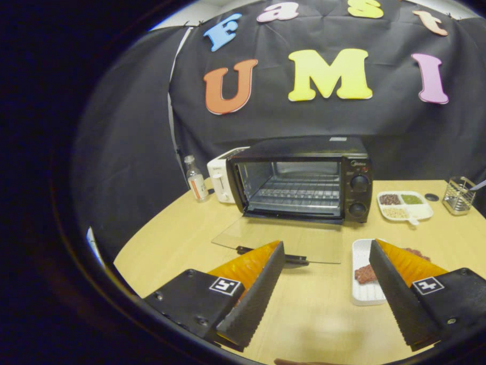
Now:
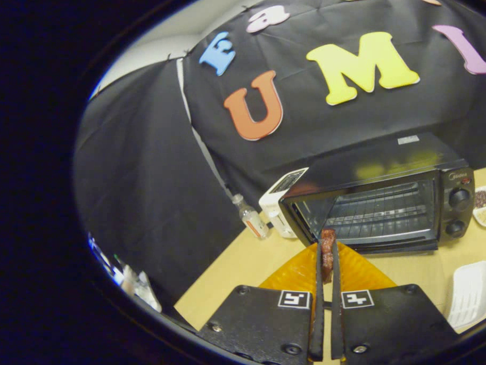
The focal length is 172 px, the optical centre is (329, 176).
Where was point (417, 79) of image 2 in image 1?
[369, 96]
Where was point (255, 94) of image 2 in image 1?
[233, 75]
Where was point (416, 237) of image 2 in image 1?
[326, 213]
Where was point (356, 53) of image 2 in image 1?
[330, 62]
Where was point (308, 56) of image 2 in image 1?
[290, 55]
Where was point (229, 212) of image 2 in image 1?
[173, 177]
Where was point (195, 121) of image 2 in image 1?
[173, 86]
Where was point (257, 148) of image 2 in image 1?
[217, 122]
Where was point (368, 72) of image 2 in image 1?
[331, 81]
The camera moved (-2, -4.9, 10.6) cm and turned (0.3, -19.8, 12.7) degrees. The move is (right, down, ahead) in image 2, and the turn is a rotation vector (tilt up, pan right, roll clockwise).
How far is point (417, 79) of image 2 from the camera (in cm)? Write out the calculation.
In image 1: (369, 96)
Lens distortion: too large to triangulate
Estimated depth ≈ 43.6 cm
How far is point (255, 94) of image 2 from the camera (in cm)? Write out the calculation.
In image 1: (233, 75)
Lens distortion: too large to triangulate
Estimated depth ≈ 59.9 cm
